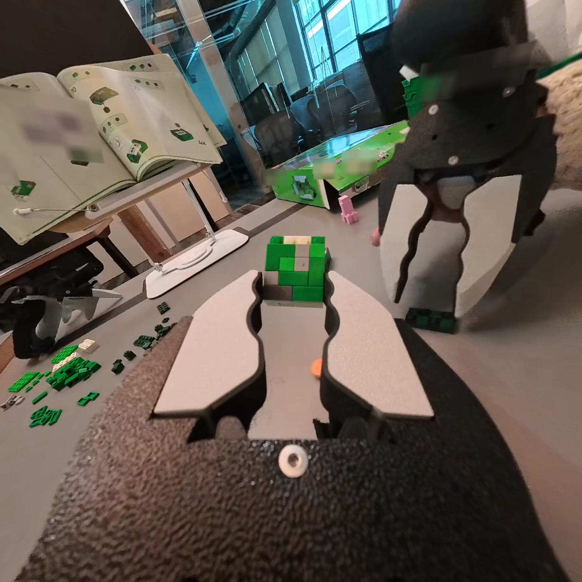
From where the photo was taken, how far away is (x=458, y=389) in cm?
6.8

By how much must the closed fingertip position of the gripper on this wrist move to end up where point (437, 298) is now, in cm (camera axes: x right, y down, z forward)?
(12.5, 1.6, 6.4)

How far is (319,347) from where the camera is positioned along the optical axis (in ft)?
0.705

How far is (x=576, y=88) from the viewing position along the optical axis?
16.8 cm

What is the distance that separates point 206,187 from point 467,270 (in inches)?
156.24

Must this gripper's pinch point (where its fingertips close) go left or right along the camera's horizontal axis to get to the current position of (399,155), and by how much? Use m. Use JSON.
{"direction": "right", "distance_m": 0.084}

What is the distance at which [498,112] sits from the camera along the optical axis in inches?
5.86

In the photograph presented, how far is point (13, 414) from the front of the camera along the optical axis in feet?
1.032

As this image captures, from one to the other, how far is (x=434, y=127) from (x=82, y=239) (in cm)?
176.9

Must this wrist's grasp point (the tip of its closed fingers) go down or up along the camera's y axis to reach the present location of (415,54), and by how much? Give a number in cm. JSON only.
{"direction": "up", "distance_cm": 10.2}

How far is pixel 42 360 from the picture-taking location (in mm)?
414

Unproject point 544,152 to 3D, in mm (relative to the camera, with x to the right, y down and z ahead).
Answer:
(144, -79, 139)

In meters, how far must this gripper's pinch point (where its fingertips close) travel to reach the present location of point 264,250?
0.299

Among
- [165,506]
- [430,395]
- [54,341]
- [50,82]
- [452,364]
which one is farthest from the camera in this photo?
[54,341]

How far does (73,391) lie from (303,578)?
39.1 cm

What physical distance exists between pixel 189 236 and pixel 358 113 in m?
2.876

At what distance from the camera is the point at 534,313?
0.550 feet

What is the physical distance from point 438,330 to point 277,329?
0.144 m

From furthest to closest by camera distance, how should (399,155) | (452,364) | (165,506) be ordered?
(399,155) > (452,364) > (165,506)

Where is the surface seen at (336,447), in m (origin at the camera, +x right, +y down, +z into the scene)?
(0.010, 0.033, 0.052)

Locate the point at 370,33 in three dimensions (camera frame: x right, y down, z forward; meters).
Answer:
(0.349, -1.134, 1.076)

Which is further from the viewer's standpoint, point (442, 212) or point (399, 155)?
point (442, 212)

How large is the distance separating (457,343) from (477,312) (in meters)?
0.034

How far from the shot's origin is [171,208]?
11.473 feet

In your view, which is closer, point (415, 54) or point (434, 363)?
point (434, 363)

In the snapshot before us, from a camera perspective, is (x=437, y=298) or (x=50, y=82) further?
(x=50, y=82)

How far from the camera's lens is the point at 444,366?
7.5 cm
